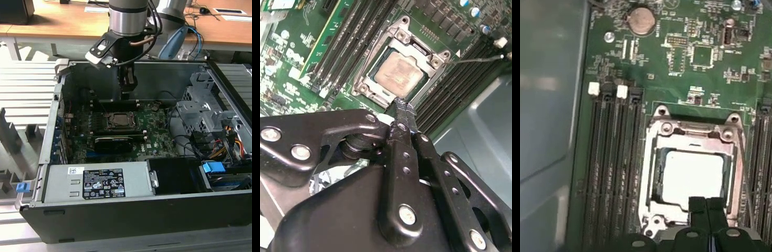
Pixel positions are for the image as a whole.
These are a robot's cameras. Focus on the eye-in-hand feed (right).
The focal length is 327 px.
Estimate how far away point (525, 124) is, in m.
0.17
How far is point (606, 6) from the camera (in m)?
0.25
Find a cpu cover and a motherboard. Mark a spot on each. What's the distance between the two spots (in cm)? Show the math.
Cpu cover: pixel (695, 130), depth ≈ 24.4 cm
Motherboard: pixel (698, 33), depth ≈ 25.1 cm
Difference in the image plane ≈ 7.4 cm
Depth difference = 25.1 - 24.4 = 0.7 cm
Total distance = √(difference in the image plane² + depth difference²) = √(7.4² + 0.7²) = 7.4 cm
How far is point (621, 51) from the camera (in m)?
0.25
